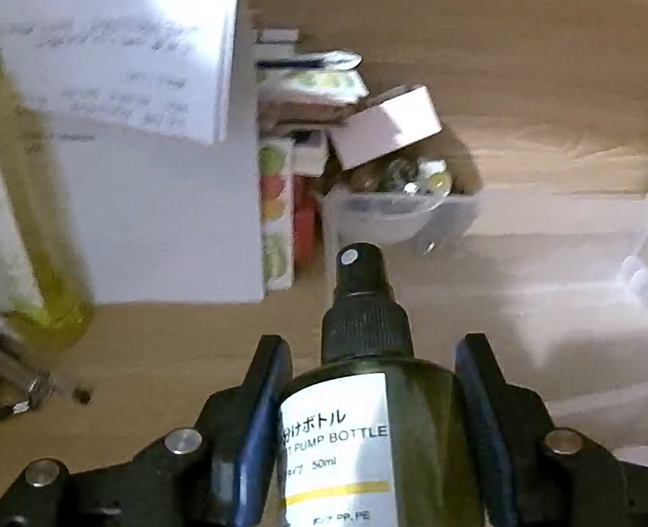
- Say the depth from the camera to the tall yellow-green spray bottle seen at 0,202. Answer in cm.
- Looks like 21.5 centimetres.
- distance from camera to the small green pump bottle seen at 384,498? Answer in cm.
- Its depth is about 7.5 centimetres.
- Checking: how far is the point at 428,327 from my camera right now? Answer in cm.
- I'd say 31.4 centimetres.
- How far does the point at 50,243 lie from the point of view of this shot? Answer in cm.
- Roughly 26.4 centimetres from the viewpoint.
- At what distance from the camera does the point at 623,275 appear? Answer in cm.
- Around 34.4 centimetres.
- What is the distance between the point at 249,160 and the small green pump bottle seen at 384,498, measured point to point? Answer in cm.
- The distance is about 21.6 centimetres.
